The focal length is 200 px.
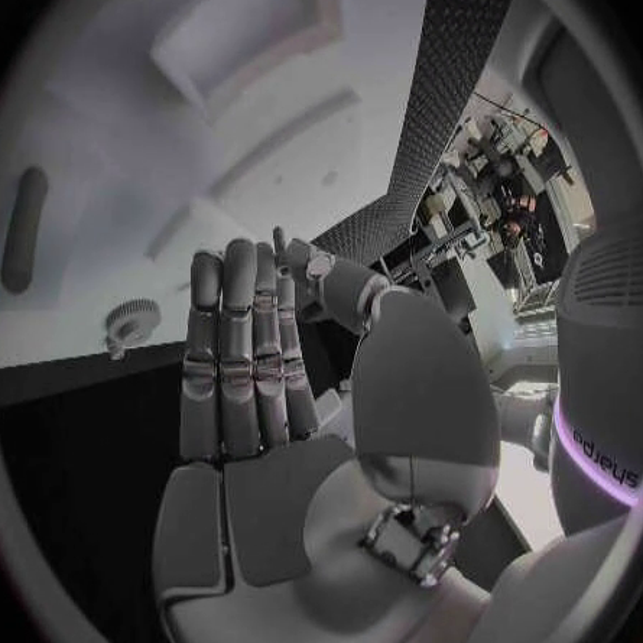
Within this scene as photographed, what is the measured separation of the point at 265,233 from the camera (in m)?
0.186

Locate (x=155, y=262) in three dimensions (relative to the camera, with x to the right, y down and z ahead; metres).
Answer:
(-0.137, -0.039, 0.121)

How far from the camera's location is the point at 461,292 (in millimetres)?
983

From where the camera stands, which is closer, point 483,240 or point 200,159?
point 200,159

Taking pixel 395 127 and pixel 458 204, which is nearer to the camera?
pixel 395 127

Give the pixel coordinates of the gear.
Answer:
(130,321)

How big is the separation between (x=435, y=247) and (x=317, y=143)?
3.735 ft

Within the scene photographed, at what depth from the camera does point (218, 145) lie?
0.084 m

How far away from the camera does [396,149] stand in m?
0.163

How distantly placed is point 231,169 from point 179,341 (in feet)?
0.961

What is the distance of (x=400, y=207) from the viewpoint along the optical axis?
31.9cm

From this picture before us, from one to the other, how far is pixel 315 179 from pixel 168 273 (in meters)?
0.150

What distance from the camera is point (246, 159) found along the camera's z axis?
0.336ft

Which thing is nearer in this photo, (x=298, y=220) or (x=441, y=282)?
(x=298, y=220)

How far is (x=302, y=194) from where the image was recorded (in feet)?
0.529

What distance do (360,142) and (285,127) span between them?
7.3 centimetres

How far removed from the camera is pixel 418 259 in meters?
0.991

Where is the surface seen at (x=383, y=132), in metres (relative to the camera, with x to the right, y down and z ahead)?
(0.054, -0.134, 0.134)
